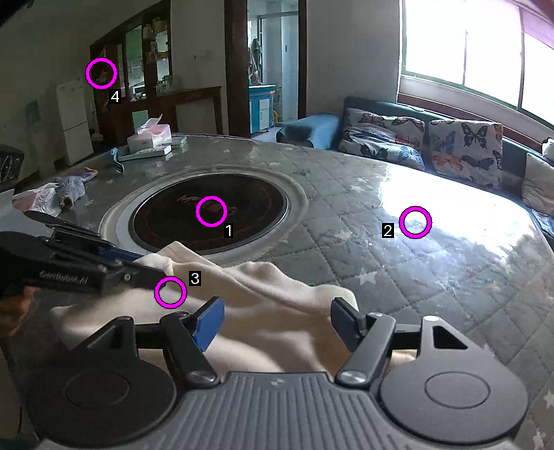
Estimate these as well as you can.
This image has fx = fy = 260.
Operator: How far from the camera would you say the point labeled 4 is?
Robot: 2845 millimetres
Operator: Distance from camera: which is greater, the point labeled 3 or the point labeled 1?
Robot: the point labeled 1
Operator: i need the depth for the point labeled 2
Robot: 326 millimetres
